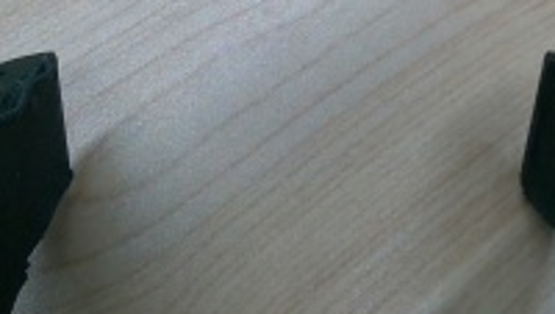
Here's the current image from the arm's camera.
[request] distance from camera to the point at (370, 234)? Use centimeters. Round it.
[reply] Roughly 11 centimeters.
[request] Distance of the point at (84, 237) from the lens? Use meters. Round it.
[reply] The camera is 0.10 meters from the point at (84, 237).
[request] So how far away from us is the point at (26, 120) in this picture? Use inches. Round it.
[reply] 3 inches, roughly.
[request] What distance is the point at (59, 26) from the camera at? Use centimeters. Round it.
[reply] Somewhere near 11 centimeters.
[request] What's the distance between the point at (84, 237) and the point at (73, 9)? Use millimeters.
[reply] About 45 millimeters, straight-line.
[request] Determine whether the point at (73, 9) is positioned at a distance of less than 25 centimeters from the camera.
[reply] yes
